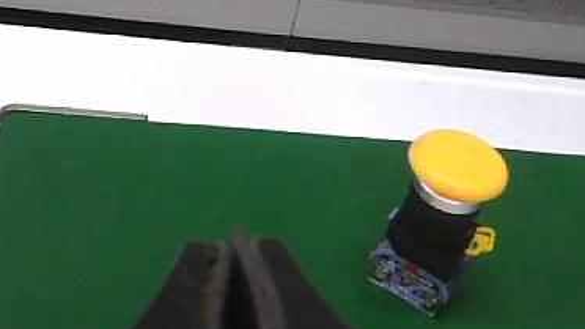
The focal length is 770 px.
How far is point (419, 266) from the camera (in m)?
0.326
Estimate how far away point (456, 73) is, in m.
0.608
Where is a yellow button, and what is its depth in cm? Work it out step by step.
Pixel: (461, 167)
Edges: (411, 166), (505, 166)
Span in pixels = 505 - 411 = 94 px
Actual span ≈ 3.8 cm
Depth = focal length · actual span / span in pixels = 770 · 3.8 / 94 = 31.1 cm
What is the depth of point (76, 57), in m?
0.569
